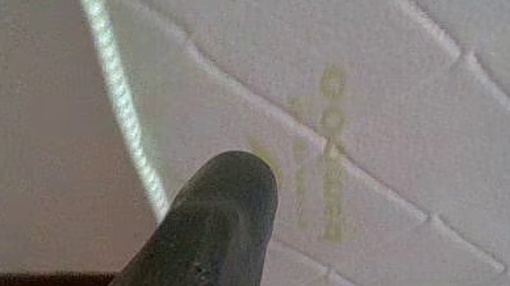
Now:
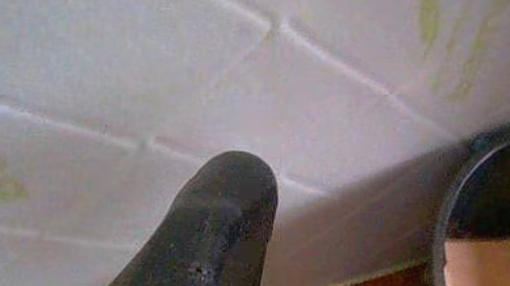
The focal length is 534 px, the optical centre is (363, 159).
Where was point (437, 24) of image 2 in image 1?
out of view
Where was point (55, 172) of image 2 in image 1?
[367, 226]
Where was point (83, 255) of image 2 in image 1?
out of view
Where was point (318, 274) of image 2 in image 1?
out of view
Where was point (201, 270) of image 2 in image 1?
on the gripper
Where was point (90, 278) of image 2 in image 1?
out of view
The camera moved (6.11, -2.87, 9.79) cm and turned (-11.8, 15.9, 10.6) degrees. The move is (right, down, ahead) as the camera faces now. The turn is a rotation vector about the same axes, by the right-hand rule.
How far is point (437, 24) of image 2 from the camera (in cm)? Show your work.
In image 1: out of view, so can't triangulate
Estimated depth ≈ 29.4 cm
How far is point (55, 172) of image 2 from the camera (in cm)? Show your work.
In image 1: (367, 226)
Lens distortion: small
Without the rotation = (367, 226) rotated by (11.8, -15.9, -10.6) degrees = (218, 128)
Disparity in x = 218 - 55 = 163 px
Pixels from centre = 218 - 363 = -145 px
Depth = (focal length × move right - pixels from centre × move ahead) / disparity = (534 × 6.11 - (-145) × 9.79) / 163 = (3262.74 - (-1419.55)) / 163 = 4682.29 / 163 = 28.7 cm
